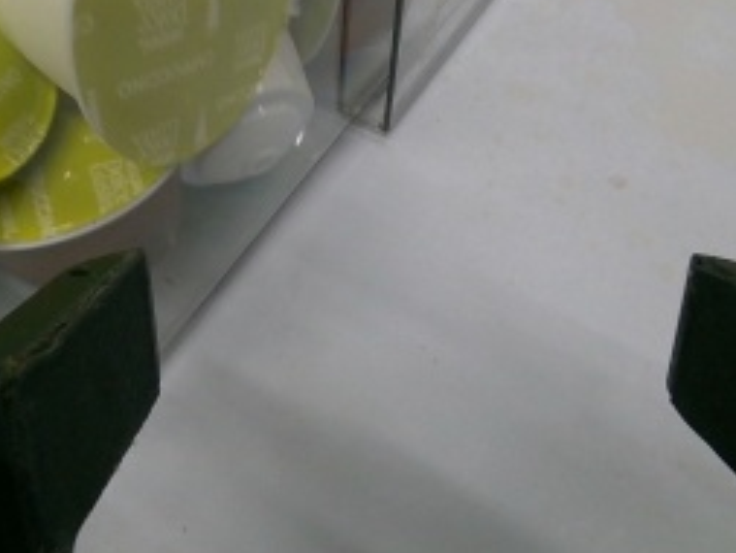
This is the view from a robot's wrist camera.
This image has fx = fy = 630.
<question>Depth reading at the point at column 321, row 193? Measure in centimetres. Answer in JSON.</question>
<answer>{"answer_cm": 17.5}</answer>
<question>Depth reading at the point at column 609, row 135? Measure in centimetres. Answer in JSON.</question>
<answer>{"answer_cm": 19.6}</answer>
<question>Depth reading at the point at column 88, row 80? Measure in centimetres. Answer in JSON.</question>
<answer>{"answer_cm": 8.7}</answer>
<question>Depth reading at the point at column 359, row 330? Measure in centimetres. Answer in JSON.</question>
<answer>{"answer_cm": 15.3}</answer>
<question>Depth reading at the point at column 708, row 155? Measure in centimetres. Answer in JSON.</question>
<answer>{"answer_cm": 19.3}</answer>
